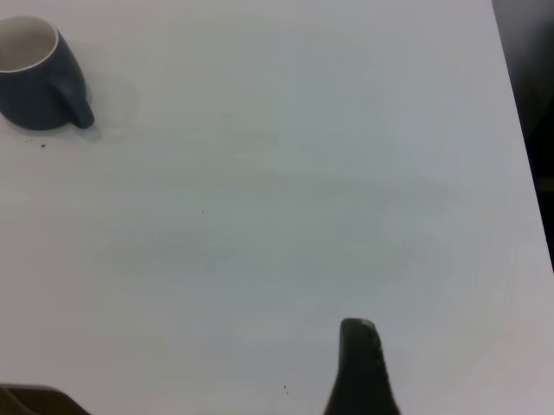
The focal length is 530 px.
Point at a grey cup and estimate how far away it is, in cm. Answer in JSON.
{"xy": [39, 74], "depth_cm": 49.3}
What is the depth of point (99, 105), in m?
0.58
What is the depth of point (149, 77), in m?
0.60
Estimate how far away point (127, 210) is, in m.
0.52
